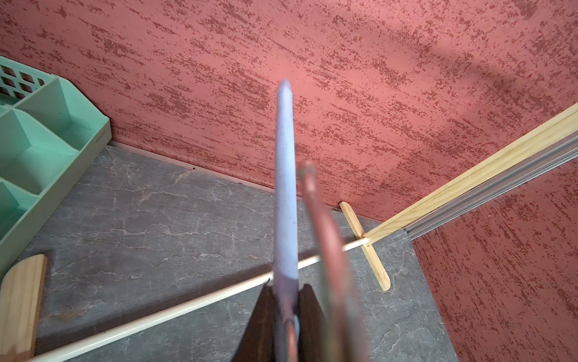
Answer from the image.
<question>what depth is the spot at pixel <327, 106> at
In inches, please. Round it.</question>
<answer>Approx. 14in</answer>
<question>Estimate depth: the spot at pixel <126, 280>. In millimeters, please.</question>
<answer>Approx. 283mm</answer>
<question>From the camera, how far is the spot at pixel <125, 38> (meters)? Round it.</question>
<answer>Approx. 0.28m</answer>
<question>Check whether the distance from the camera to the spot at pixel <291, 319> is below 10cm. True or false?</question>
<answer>True</answer>
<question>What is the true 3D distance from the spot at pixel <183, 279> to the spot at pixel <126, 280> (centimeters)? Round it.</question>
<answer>Approx. 7cm</answer>
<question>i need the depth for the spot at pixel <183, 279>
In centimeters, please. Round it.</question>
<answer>Approx. 32cm</answer>
